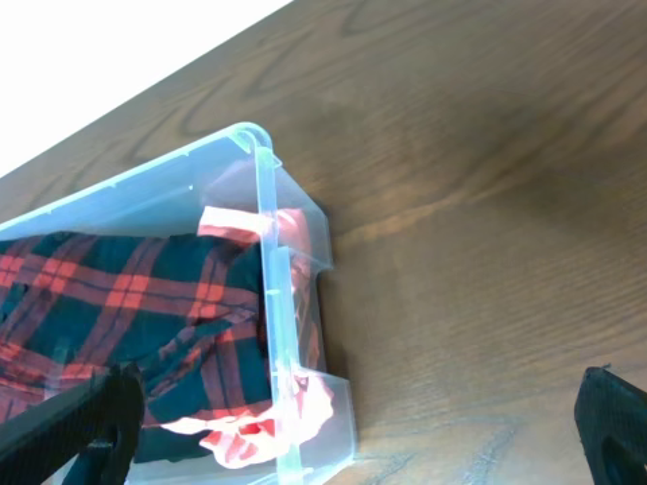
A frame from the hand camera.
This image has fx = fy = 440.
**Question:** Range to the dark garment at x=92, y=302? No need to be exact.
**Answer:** 14 inches.

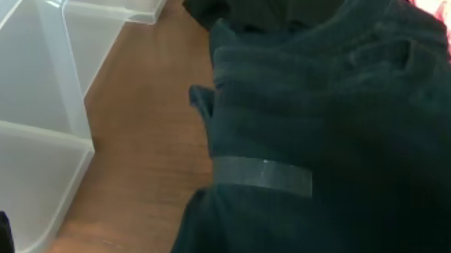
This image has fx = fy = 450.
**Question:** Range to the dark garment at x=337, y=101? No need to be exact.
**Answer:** 9 inches.

